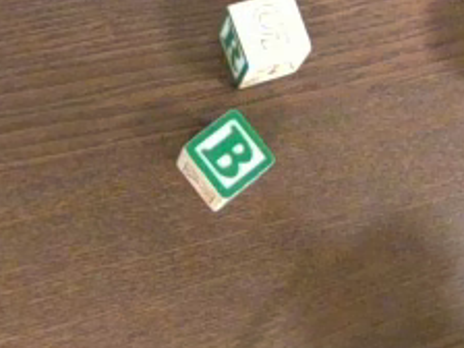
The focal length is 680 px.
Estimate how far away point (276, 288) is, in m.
0.321
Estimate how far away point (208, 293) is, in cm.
31.5
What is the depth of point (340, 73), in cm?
33.5
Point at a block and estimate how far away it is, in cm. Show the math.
Pixel: (266, 36)
Endpoints: (225, 51), (304, 24)
Span in the image = sqrt((304 - 225)^2 + (51 - 24)^2) = 83 px
Actual span ≈ 3.7 cm
Depth = focal length * actual span / span in the image = 680 * 3.7 / 83 = 30.3 cm
